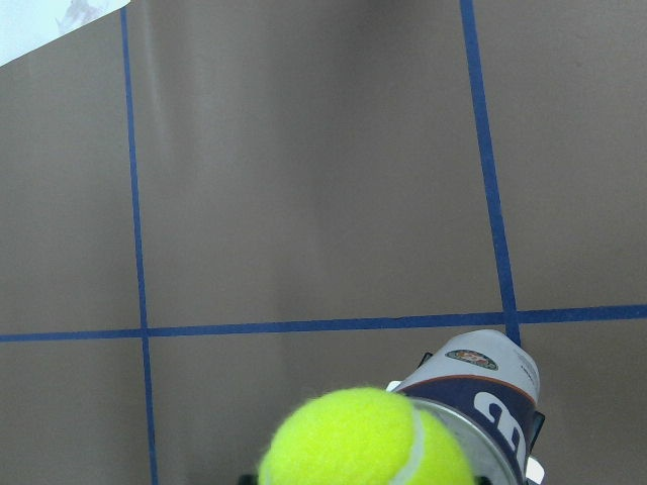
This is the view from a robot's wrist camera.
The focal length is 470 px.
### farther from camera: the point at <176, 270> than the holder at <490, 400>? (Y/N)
Y

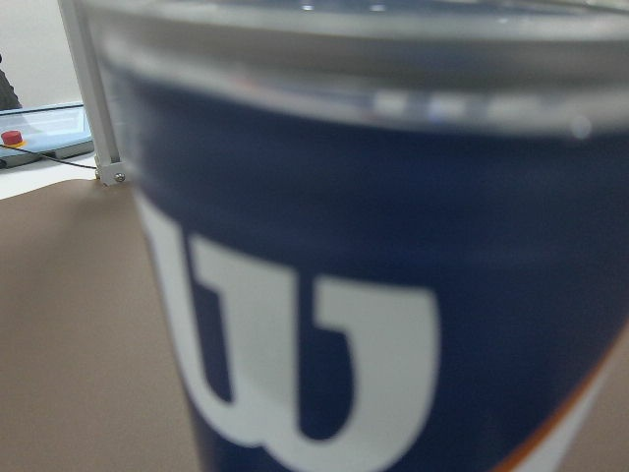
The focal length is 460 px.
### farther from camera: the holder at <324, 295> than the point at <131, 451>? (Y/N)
N

